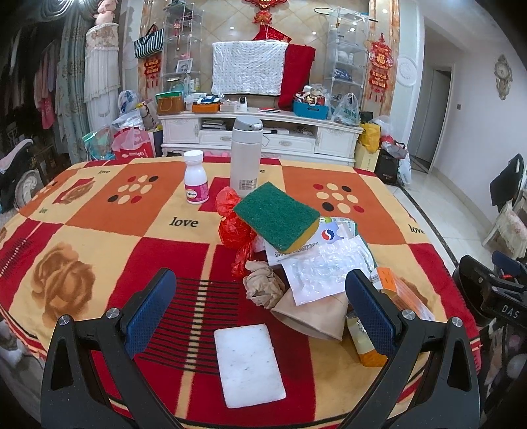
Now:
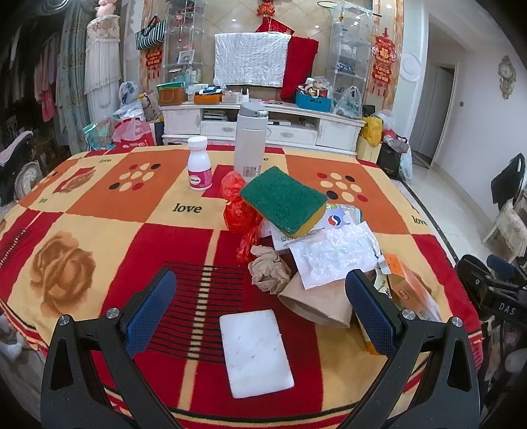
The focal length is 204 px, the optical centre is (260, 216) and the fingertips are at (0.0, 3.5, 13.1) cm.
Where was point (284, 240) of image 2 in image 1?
[278, 255]
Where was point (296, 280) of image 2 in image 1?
[288, 297]
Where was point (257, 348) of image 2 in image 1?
[250, 361]
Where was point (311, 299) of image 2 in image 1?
[302, 315]
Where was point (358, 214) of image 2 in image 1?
[353, 227]
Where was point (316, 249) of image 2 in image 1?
[308, 266]
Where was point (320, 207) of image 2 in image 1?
[313, 223]
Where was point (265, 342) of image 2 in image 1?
[258, 355]
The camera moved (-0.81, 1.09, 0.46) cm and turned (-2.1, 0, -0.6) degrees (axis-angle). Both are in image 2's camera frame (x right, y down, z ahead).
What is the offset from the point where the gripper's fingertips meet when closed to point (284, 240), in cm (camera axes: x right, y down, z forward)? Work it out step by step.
In image 1: (278, 255)
Lens distortion: small
With the camera's turn undone = (278, 255) rotated by (2.1, 0, 0.6) degrees = (278, 247)
Shift in y = 247 - 240 = 7 px, too small to triangulate
Depth ≈ 26.0 cm
Right of the camera = (x - centre x) × depth / focal length = (284 - 260) × 26.0 / 204 = 3.1 cm
Down from the camera = (y - centre y) × depth / focal length = (240 - 216) × 26.0 / 204 = 3.1 cm
From the fingertips = (right, down, depth) - fingertips = (3.1, 3.1, 26.0) - (0.0, 3.5, 13.1) = (3.1, -0.4, 12.9) cm
Between the fingers? no
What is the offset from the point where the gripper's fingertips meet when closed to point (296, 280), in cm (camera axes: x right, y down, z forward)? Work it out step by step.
In image 1: (288, 297)
Lens distortion: small
With the camera's turn undone = (288, 297) rotated by (2.1, 0, 0.6) degrees = (287, 289)
Shift in x = 287 - 296 = -9 px, too small to triangulate
Depth ≈ 19.7 cm
Right of the camera ≈ 3.7 cm
Down from the camera ≈ 6.6 cm
From the fingertips = (right, down, depth) - fingertips = (3.7, 6.6, 19.7) - (0.0, 3.5, 13.1) = (3.7, 3.1, 6.6) cm
Between the fingers? no
